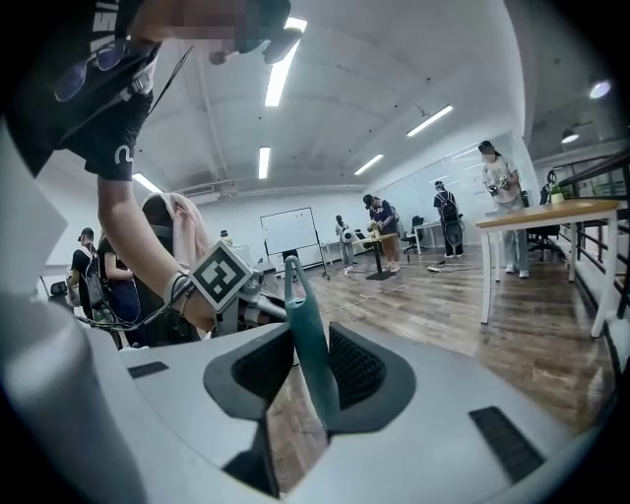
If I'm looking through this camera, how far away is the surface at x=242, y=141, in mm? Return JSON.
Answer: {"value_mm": 2932}
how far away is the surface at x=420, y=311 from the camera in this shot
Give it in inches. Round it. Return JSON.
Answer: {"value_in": 47}
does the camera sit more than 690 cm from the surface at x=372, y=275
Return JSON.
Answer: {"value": false}
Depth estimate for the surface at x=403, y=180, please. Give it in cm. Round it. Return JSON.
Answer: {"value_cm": 421}
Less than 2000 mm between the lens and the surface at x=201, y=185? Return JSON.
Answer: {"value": false}
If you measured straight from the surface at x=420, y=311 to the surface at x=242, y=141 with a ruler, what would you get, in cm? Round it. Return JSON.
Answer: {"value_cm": 458}
